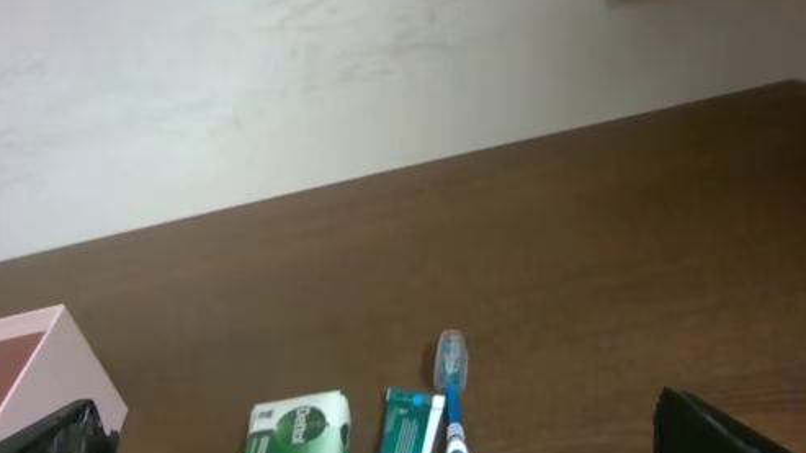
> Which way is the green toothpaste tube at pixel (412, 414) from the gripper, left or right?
Right.
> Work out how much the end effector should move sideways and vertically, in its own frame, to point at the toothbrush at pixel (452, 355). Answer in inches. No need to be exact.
2 in right, 5 in down.
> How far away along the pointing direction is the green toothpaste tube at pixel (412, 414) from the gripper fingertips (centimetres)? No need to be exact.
16 cm.
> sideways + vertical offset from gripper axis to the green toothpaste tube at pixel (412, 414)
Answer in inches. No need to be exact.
1 in right, 6 in down.
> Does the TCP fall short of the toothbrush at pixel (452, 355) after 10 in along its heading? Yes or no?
No.
